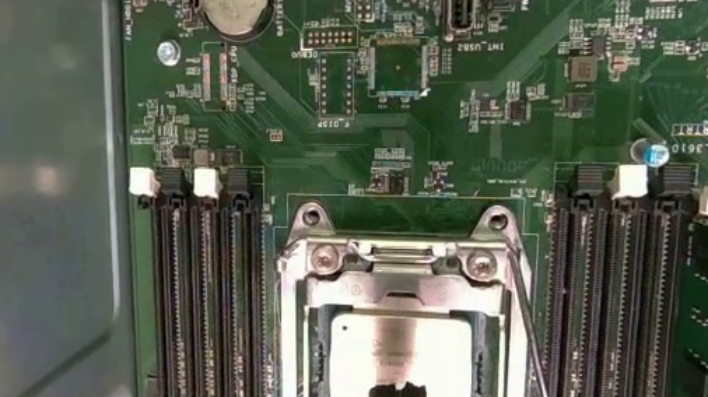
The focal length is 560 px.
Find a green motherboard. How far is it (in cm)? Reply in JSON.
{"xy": [398, 67], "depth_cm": 16.3}
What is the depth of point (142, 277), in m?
0.186
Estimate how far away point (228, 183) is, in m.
0.159
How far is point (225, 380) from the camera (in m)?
0.186
